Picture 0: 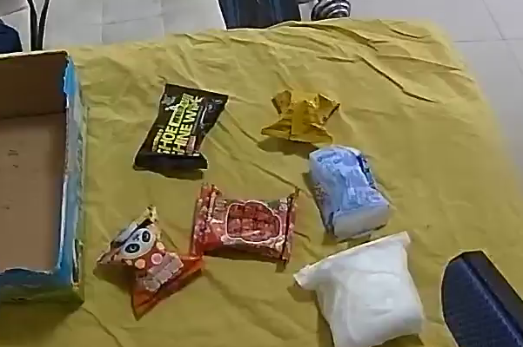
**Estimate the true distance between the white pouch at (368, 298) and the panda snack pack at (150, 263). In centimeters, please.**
22.5 centimetres

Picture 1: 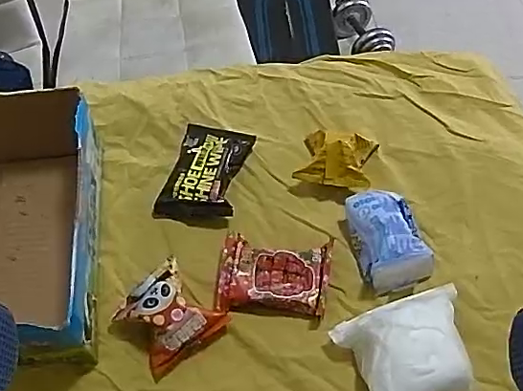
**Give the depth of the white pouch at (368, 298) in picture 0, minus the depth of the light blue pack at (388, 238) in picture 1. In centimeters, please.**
-7.6 centimetres

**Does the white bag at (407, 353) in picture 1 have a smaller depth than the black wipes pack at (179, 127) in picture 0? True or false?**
true

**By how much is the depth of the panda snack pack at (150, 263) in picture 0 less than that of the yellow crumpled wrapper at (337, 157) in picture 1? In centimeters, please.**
10.5 centimetres

